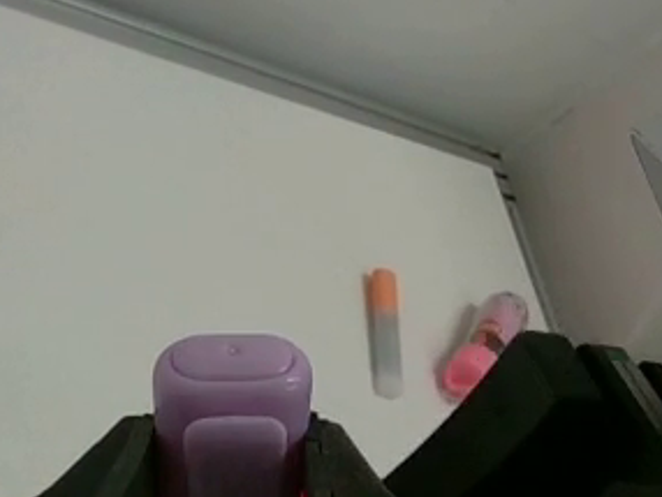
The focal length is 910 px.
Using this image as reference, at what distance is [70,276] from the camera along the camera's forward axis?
58.7 cm

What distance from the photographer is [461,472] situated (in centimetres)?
18.2

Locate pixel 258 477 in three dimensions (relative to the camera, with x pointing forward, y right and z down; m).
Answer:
(0.133, -0.011, 0.034)

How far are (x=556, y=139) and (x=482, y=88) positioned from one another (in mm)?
126

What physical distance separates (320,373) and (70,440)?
9.18 inches

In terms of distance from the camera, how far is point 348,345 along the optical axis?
0.746 meters

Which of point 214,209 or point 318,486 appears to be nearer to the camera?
point 318,486

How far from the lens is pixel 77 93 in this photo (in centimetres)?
67.5

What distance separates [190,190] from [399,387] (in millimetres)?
236

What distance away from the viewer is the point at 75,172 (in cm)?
63.5

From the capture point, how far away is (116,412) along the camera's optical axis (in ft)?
1.835

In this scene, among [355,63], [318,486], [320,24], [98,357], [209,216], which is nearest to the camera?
[318,486]

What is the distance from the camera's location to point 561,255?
1058mm

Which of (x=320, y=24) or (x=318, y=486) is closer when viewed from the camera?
(x=318, y=486)

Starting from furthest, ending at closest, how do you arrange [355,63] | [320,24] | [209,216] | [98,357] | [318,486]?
[355,63] → [320,24] → [209,216] → [98,357] → [318,486]

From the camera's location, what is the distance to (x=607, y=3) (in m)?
0.955

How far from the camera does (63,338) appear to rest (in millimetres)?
560

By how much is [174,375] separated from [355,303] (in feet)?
2.138

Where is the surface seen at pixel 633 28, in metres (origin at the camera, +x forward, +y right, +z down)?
(0.995, 0.314, -0.228)

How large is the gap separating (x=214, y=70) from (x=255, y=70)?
57mm

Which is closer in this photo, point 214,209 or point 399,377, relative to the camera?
point 214,209

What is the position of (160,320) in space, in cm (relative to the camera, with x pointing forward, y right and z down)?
(62.2, -11.9, 5.0)

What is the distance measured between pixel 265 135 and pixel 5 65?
242 millimetres
